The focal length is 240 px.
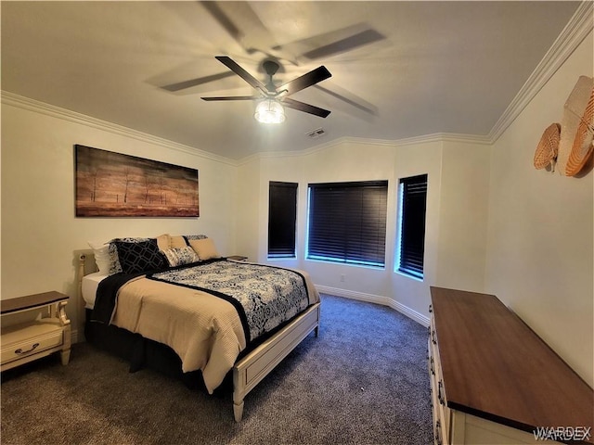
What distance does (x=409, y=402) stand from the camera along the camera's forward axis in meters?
1.85

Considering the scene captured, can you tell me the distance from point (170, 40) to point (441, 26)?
6.09ft

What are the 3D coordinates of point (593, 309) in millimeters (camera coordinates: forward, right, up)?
(1066, 1325, -388)

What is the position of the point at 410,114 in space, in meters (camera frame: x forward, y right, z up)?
(2.73, 1.30, 1.24)

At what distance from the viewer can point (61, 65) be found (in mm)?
1930

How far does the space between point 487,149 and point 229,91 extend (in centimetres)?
306

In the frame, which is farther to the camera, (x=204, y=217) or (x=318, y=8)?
(x=204, y=217)

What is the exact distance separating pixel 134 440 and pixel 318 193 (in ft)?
12.5

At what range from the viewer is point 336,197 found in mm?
4309

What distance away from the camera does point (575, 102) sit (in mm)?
1226

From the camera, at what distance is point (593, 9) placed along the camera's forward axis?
116cm

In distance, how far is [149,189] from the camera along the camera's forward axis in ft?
11.0

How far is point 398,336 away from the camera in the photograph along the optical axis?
2.89m

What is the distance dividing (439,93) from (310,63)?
124 cm

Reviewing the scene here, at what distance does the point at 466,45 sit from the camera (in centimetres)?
163

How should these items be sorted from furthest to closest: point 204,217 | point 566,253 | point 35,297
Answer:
1. point 204,217
2. point 35,297
3. point 566,253

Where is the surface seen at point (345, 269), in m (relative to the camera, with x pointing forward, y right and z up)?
(4.20, 0.86, -0.82)

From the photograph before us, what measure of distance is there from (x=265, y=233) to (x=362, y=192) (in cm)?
190

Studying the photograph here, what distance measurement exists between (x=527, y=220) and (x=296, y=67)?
7.25ft

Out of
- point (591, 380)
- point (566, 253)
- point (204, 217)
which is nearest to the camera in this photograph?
point (591, 380)

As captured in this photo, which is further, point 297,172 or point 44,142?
point 297,172

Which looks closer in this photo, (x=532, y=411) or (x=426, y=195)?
(x=532, y=411)

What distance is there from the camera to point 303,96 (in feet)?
8.59
